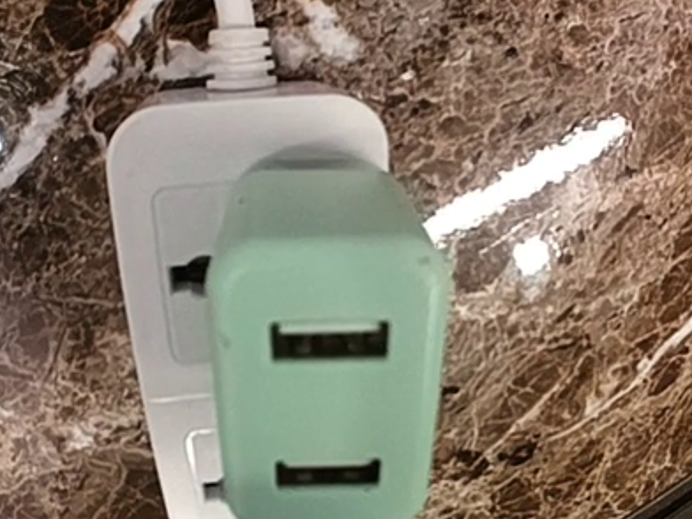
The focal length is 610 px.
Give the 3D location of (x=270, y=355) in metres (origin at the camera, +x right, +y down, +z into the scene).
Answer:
(-0.008, 0.010, 0.063)

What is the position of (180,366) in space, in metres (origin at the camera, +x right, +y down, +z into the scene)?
(-0.031, 0.020, 0.110)

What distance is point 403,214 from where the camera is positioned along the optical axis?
69 mm

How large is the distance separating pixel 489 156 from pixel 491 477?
0.10 meters

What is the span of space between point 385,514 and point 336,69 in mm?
92

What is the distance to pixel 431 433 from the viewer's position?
2.72 inches

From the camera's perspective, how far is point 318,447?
0.07 m

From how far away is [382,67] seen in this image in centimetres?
12.9

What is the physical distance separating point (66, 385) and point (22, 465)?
0.104ft

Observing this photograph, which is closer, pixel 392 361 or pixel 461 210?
pixel 392 361

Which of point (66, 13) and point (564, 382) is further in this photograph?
point (564, 382)

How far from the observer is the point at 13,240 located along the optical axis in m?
0.12

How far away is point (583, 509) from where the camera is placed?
7.53 inches

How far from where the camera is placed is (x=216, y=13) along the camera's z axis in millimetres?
118

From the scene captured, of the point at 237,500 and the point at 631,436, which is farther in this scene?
the point at 631,436

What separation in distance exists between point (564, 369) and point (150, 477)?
0.12 meters

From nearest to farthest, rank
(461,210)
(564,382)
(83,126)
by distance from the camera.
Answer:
(83,126)
(461,210)
(564,382)

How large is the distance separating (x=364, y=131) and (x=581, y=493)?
15.5 cm

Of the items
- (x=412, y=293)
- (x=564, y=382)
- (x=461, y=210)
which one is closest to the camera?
(x=412, y=293)

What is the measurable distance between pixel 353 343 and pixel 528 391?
0.12m

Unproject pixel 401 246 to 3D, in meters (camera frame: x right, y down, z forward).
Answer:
(0.006, -0.001, 0.062)

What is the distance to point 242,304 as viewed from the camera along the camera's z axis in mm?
61

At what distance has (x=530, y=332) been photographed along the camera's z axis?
6.28 inches
